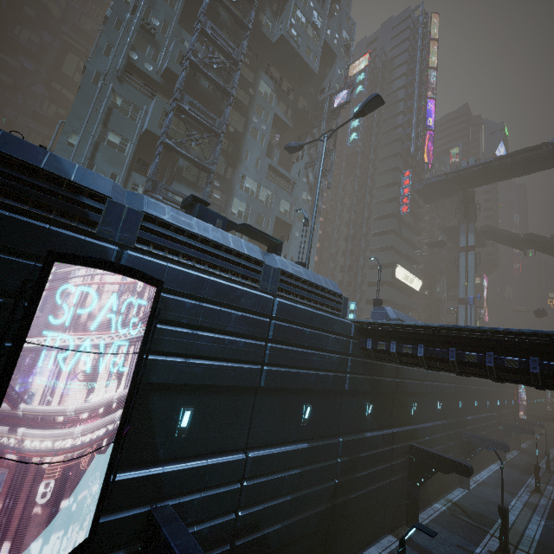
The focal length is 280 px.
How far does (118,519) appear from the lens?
7402 millimetres

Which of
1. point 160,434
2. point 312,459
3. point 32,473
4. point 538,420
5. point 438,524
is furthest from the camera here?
point 538,420

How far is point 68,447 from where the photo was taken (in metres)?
6.96

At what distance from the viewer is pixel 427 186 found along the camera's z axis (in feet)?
161

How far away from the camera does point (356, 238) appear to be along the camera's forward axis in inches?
2005

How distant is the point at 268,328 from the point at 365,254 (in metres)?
40.6

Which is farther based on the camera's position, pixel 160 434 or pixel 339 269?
pixel 339 269

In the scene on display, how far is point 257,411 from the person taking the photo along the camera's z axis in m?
11.0

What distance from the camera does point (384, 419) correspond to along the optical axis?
58.0ft

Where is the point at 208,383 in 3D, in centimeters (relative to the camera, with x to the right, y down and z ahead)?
(-233, 359, 938)

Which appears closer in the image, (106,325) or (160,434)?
(106,325)

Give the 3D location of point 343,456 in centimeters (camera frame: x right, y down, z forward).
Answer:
(346, 939, 1448)

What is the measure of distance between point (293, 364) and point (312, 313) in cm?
252

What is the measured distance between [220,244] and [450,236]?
207 feet

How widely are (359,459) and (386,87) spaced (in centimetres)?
6559

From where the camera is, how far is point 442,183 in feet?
157

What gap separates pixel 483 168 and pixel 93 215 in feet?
175

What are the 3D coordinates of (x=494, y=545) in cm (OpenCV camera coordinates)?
(1396, 1724, 1777)

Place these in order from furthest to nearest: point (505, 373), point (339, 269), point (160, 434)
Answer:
point (339, 269), point (505, 373), point (160, 434)

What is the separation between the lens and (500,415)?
129ft

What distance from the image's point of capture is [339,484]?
45.5 feet

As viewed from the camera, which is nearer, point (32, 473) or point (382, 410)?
point (32, 473)

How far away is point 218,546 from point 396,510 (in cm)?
1425
